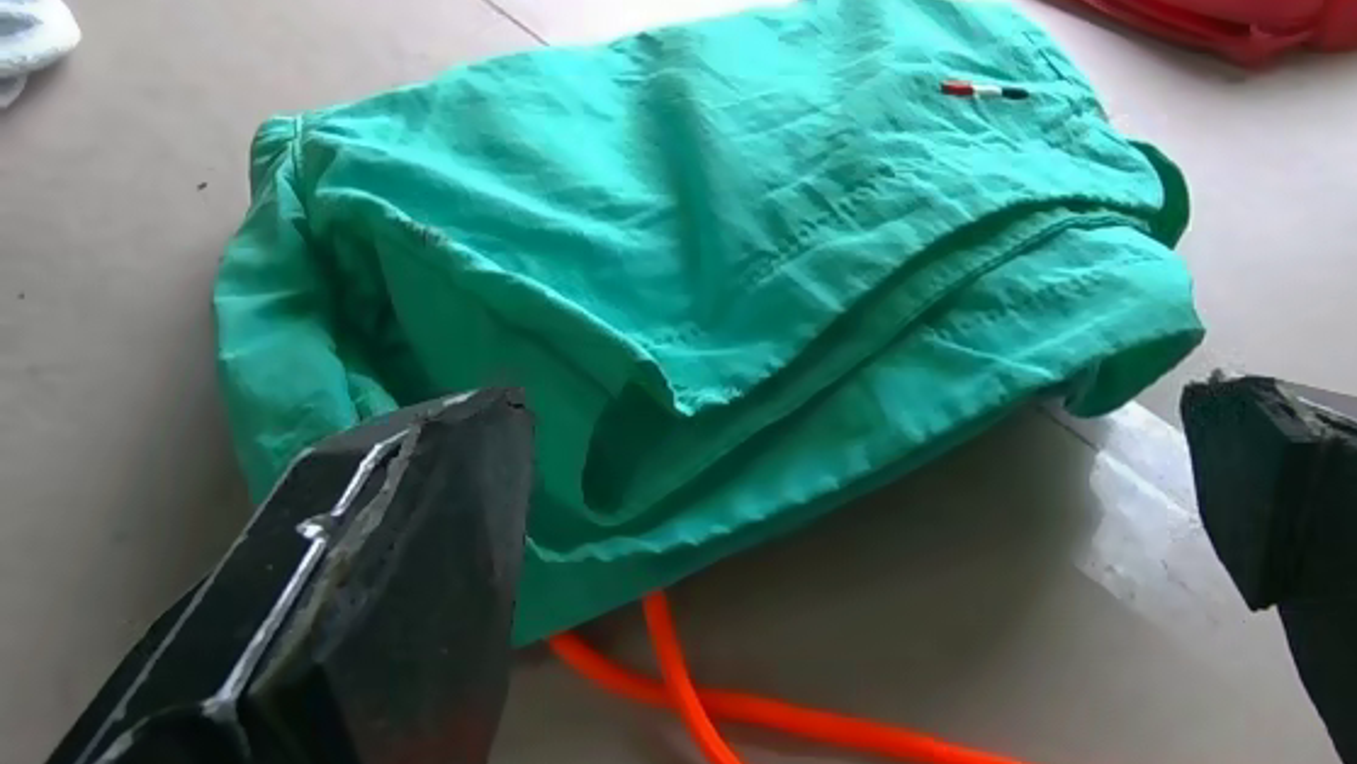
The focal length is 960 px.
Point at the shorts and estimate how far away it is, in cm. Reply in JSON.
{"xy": [728, 288], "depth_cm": 21.9}
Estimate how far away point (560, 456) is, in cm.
19.7
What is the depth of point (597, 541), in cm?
19.2
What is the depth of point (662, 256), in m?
0.231
